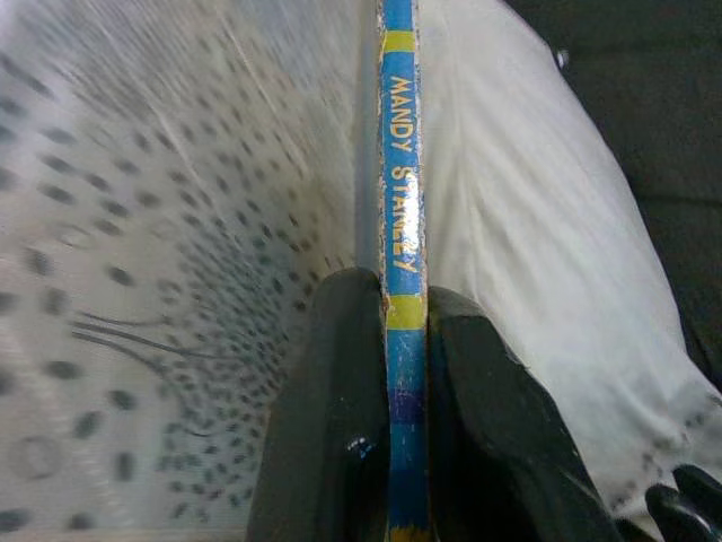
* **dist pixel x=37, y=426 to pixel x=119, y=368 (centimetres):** 2.5
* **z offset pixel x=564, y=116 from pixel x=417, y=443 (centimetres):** 31.8
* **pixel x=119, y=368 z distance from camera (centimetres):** 13.4
